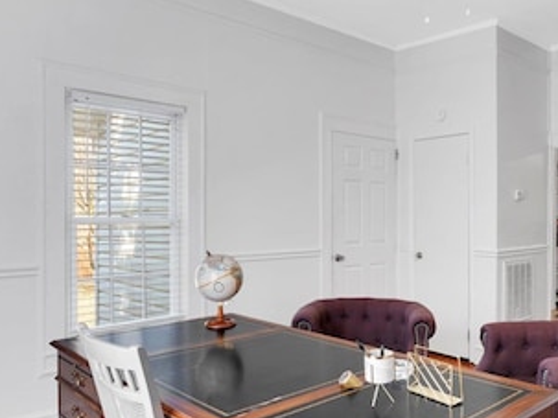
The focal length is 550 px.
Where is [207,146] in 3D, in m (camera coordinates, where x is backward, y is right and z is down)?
(-4.09, -0.50, -0.45)

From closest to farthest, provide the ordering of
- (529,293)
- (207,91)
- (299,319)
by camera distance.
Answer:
(299,319), (207,91), (529,293)

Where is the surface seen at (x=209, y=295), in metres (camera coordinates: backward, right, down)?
(-2.45, -0.29, 0.38)

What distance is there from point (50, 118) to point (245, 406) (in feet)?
8.03

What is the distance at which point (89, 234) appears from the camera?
3.60 metres

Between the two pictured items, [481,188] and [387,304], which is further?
[481,188]

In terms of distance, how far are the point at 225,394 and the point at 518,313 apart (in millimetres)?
3988

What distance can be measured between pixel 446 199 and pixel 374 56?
1.55 metres

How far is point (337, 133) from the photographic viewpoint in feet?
16.2

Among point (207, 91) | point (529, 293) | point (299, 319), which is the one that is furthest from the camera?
point (529, 293)

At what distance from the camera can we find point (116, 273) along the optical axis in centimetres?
371

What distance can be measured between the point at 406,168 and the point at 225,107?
2.08 m

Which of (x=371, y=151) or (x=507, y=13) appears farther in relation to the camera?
(x=371, y=151)

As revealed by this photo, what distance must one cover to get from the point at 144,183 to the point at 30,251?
0.84 meters

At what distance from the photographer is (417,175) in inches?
209

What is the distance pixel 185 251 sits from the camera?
3.98 metres

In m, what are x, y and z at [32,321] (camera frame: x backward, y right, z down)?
(-3.34, -1.40, 0.65)

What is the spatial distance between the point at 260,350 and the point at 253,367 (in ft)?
0.72

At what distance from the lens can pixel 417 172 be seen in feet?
17.4

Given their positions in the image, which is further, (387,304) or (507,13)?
(507,13)

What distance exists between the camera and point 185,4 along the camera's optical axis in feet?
13.0

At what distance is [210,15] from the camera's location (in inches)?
161

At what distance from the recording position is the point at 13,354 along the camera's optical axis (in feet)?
10.8
